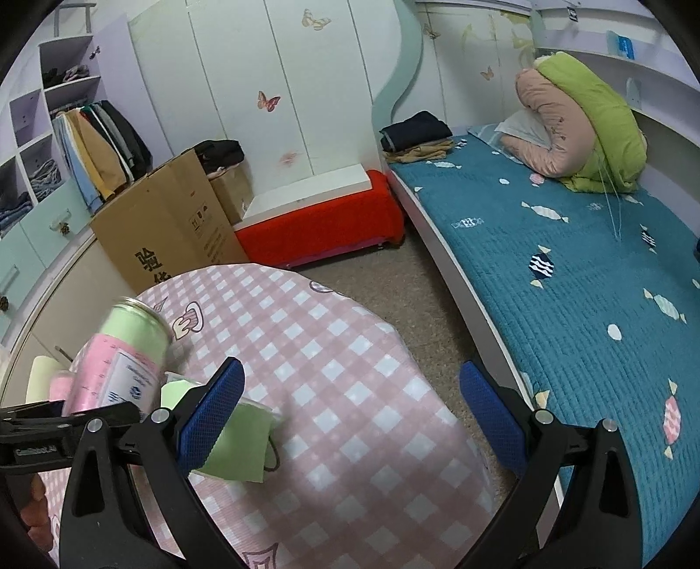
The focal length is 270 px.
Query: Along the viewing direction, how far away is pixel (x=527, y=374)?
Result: about 14.9 in
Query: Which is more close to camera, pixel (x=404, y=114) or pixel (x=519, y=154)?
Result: pixel (x=519, y=154)
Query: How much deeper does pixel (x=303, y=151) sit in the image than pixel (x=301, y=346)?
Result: about 44.5 in
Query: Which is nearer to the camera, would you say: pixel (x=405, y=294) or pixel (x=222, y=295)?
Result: pixel (x=222, y=295)
